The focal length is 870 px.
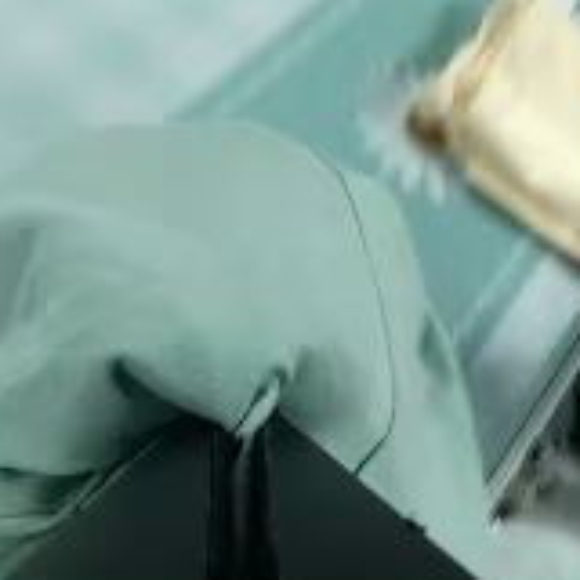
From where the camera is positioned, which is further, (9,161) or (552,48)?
(552,48)

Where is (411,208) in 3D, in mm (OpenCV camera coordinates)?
(85, -57, 613)

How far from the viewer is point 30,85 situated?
52.5 centimetres

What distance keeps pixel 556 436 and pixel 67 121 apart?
0.38 meters

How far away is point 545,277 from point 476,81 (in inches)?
6.28

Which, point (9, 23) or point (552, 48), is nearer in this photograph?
point (9, 23)

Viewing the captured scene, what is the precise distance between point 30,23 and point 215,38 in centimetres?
12.4

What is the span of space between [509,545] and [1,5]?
0.46m

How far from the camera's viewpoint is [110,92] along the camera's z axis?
0.55 metres

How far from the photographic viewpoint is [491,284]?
2.038 feet

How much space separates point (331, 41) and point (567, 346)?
0.28m

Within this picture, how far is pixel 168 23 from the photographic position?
0.58m

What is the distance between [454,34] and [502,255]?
192 millimetres

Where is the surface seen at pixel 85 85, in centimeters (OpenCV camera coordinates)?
(-12.8, -12.8, 53.9)

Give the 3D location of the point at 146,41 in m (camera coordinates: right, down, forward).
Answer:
(-0.094, -0.163, 0.570)

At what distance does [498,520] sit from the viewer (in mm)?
550

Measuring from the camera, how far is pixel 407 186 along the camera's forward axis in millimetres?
620

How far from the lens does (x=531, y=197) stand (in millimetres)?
657

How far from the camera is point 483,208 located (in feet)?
2.11

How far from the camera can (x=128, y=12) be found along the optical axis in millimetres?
572
